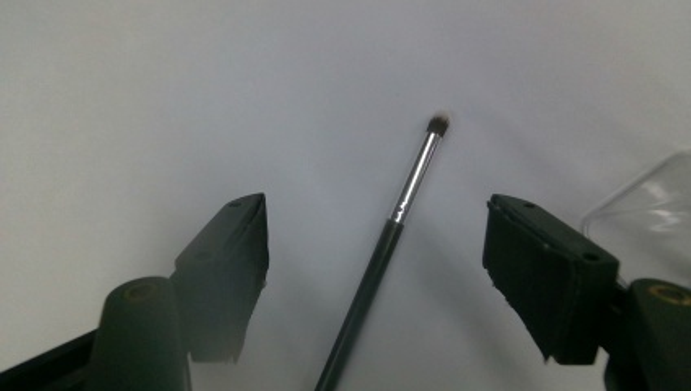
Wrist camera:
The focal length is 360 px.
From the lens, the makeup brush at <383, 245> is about 14.2 centimeters away.
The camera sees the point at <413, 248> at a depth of 14.5 centimeters.
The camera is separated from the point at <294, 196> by 15.3 centimeters.
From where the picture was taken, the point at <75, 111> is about 16.8 centimeters away.
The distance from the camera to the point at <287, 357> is 14.2 centimeters.
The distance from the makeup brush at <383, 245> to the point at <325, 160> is 4.4 centimeters.
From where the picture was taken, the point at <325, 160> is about 15.4 centimeters away.
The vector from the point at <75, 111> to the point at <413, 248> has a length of 17.0 centimeters.
